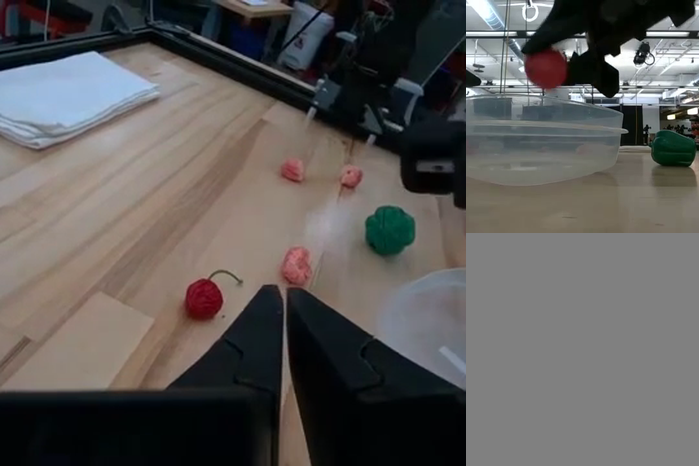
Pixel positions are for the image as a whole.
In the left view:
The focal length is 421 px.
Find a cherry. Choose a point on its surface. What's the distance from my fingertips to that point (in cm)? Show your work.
Where the fingertips would meet: pixel (285, 310), depth ≈ 11.0 cm
Cherry: pixel (202, 298), depth ≈ 28.0 cm
Forward = object depth - fingertip depth = 28.0 - 11.0 = 17.0 cm
Right of the fingertips ≈ -3.9 cm
Down from the fingertips ≈ 2.2 cm
Distance = √(forward² + right² + down²) = √(17.0² + (-3.9)² + 2.2²) = 17.6 cm
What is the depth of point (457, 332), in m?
0.37
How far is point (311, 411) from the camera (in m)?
0.08
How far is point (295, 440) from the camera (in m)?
0.24
